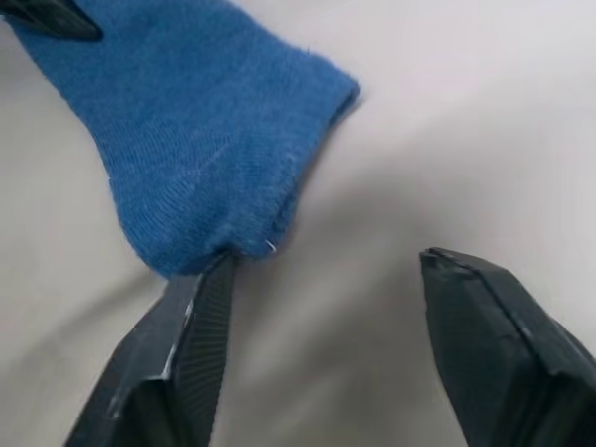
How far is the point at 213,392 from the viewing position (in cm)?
7.8

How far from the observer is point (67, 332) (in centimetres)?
10.3

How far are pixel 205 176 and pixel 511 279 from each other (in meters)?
0.083

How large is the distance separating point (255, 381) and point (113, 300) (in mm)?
47

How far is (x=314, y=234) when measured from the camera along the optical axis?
0.350ft

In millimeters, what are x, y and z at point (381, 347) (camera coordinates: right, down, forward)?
(22, 31, 92)

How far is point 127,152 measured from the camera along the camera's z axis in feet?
0.399

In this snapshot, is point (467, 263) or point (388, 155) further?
point (388, 155)

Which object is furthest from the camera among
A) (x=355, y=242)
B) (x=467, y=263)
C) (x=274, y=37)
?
(x=274, y=37)

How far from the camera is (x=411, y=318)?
0.095 m

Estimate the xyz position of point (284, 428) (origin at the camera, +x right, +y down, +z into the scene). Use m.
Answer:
(-0.002, 0.049, 0.087)

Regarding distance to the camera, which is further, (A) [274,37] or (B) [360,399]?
(A) [274,37]

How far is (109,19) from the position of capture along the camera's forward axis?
145mm

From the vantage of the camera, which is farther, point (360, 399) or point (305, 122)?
point (305, 122)

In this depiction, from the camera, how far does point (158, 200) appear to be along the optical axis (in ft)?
0.355

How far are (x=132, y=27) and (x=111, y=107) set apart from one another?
36 mm

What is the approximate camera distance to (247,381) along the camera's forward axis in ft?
0.304

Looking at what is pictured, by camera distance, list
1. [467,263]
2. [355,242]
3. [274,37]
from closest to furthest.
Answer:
[467,263], [355,242], [274,37]

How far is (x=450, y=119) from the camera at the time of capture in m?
0.126

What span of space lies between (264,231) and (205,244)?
17 mm

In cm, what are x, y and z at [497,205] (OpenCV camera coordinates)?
(6.1, -0.6, 10.9)

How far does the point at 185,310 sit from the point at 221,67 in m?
0.099

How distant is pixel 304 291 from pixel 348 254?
0.016 m
